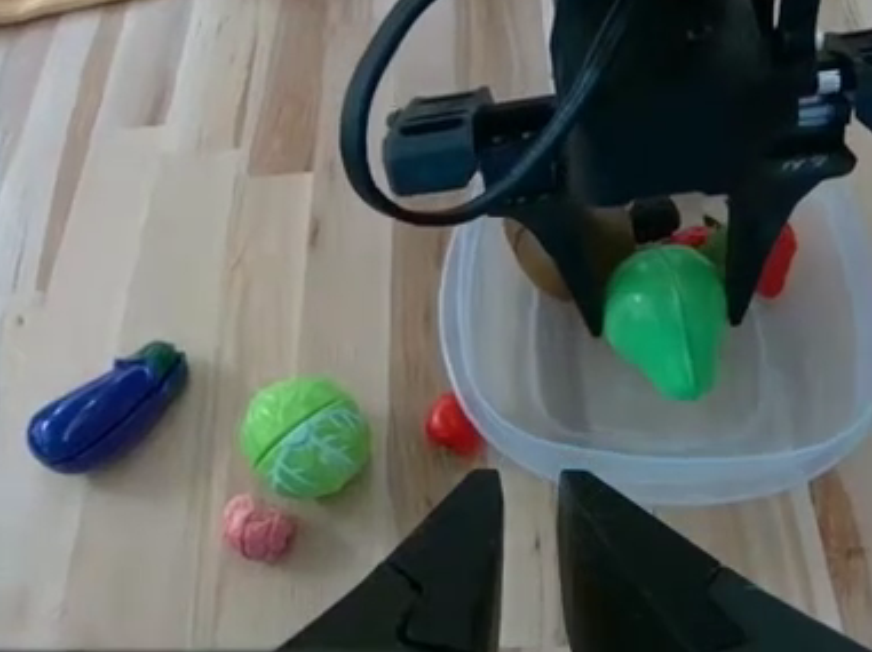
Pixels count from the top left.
Which way, left or right, should the tupperware be dragged across the image to reach the red berry?
Answer:
left
Is the purple eggplant over 13 mm across?
Answer:
yes
right or left: where does the red berry have to go to get to the purple eggplant?
Answer:
left
